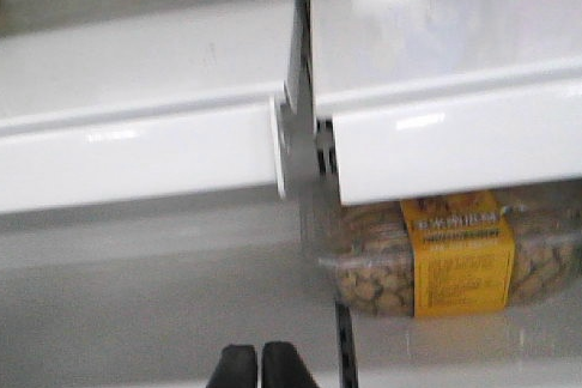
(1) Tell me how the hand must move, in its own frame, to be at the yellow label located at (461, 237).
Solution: 161 millimetres right / 92 millimetres down / 321 millimetres forward
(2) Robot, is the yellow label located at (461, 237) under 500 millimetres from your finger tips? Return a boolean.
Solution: true
